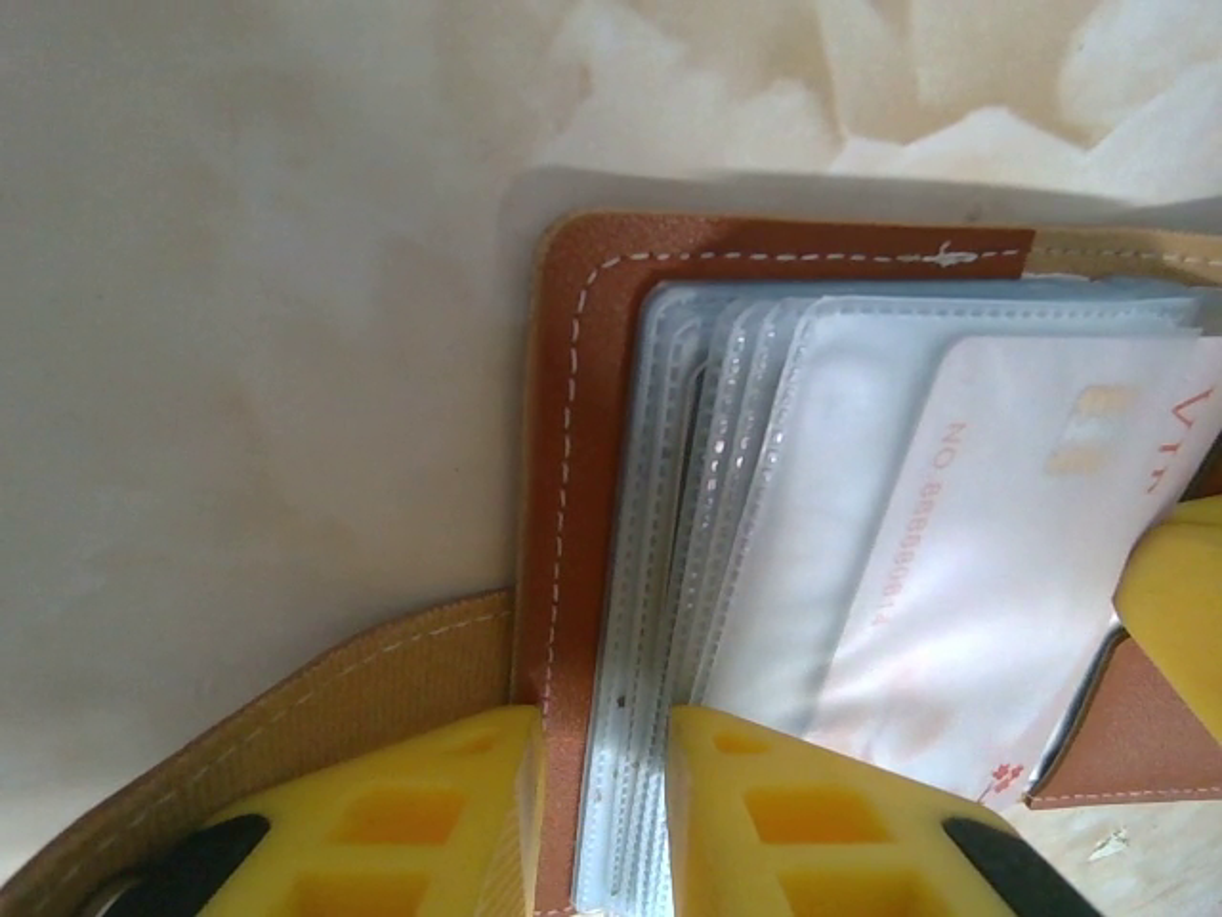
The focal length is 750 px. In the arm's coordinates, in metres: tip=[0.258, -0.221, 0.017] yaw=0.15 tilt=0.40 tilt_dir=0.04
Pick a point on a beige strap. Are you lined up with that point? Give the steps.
Beige strap: pixel (426, 669)
Spot straight below the gripper: (605, 739)
Gap right in the picture ≈ -0.020 m
Gap up in the picture ≈ 0.015 m
Picture right, in the arm's axes = (cos(yaw), sin(yaw)) = (cos(0.15), sin(0.15)) = (0.989, 0.149)
Picture up, in the arm's axes = (-sin(yaw), cos(yaw)) = (-0.149, 0.989)
Move = gap right · picture right + gap up · picture up = -0.020 · (0.989, 0.149) + 0.015 · (-0.149, 0.989) = (-0.022, 0.012) m
Goal = tip + move = (0.258, -0.221) + (-0.022, 0.012) = (0.236, -0.209) m
Length of the move = √((-0.022)² + 0.012²) = 0.025 m
Lined up (within 0.02 m)? 0.025 ≥ 0.02, so no
